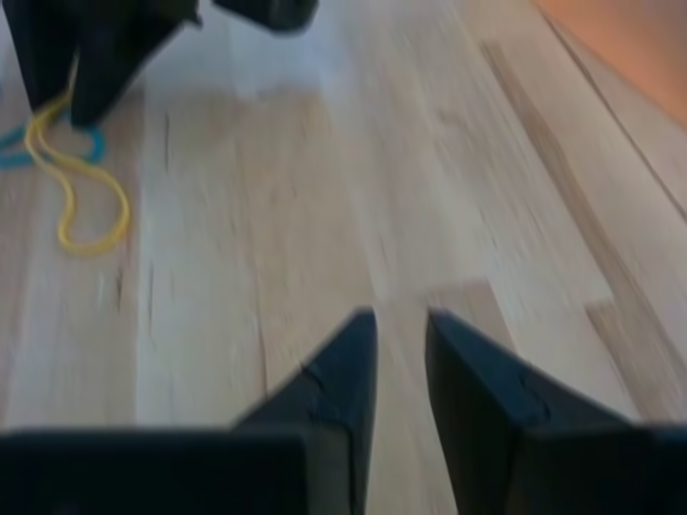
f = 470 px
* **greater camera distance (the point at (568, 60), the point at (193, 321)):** point at (568, 60)
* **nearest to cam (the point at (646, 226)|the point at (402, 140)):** point at (646, 226)
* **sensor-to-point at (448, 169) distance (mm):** 206
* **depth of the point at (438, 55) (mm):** 246
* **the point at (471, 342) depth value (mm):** 87
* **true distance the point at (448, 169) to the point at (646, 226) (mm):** 84
